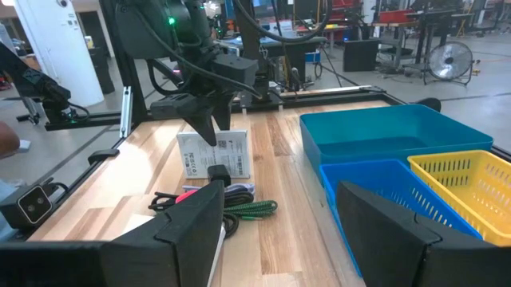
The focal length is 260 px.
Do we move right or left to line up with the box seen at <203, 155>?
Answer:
left
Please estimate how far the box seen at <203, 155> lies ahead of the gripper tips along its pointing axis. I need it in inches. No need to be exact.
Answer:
12 in
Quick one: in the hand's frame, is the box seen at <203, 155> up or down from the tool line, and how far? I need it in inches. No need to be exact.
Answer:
down: 5 in
